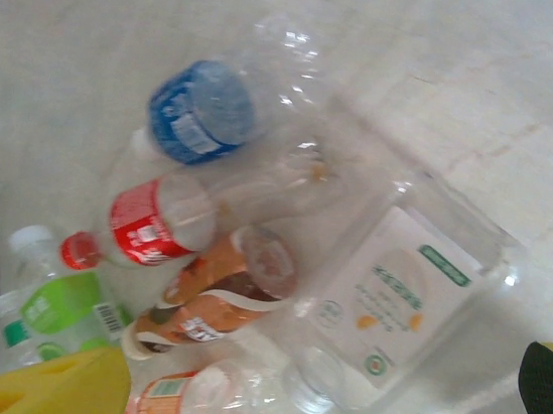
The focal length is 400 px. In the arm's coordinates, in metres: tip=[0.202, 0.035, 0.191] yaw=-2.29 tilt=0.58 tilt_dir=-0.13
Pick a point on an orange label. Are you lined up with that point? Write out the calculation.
Orange label: at (159, 403)
Spot straight below the gripper: (405, 283)
Error right in the image ≈ -0.170 m
Error up in the image ≈ -0.091 m
Image right, in the arm's axes = (cos(yaw), sin(yaw)) = (cos(-2.29), sin(-2.29)) = (-0.659, -0.752)
Image up, in the arm's axes = (-sin(yaw), cos(yaw)) = (0.752, -0.659)
Move = error right × image right + error up × image up = -0.170 × (-0.659, -0.752) + (-0.091) × (0.752, -0.659) = (0.044, 0.188) m
New position = tip + move = (0.202, 0.035) + (0.044, 0.188) = (0.246, 0.223) m
Length of the move = √(0.044² + 0.188²) = 0.193 m
Lined up (within 0.02 m)? 0.193 ≥ 0.02, so no
